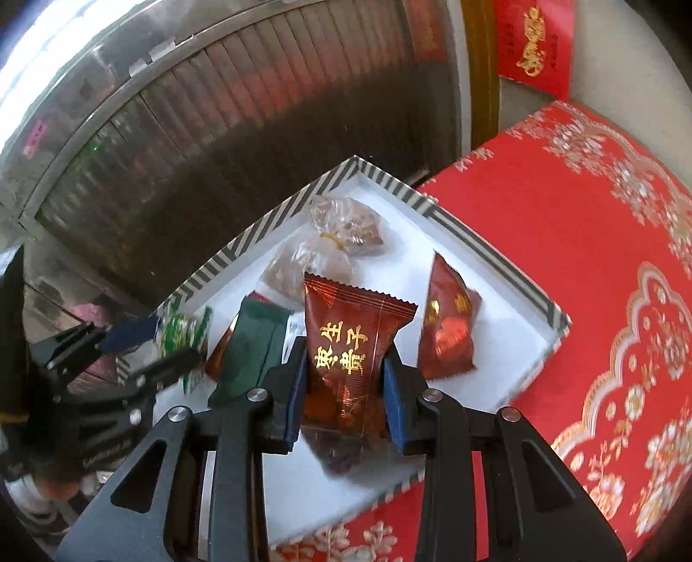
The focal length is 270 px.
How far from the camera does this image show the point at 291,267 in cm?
18.5

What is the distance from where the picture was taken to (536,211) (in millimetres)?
190

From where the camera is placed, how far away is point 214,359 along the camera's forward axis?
0.645 feet

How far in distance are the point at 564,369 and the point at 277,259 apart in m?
0.229

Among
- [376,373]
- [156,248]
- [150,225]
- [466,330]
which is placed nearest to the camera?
[376,373]

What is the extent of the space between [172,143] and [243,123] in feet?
0.308

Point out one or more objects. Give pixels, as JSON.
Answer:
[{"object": "red floral cloth", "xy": [584, 260]}]

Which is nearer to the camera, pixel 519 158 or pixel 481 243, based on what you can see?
pixel 481 243

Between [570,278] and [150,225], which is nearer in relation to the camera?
[570,278]

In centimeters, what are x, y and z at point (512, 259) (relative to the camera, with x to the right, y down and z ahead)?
(13.3, -1.9, 17.9)

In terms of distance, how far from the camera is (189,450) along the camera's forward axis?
58mm

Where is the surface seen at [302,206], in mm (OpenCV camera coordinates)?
(-37, -69, 235)

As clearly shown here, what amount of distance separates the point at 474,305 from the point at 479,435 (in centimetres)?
10.5

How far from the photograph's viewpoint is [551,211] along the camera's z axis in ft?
0.609

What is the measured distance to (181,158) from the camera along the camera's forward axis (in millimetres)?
258

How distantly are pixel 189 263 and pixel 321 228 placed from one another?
10.47 inches

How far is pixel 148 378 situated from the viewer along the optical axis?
11.6 centimetres

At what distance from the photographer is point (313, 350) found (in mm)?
106
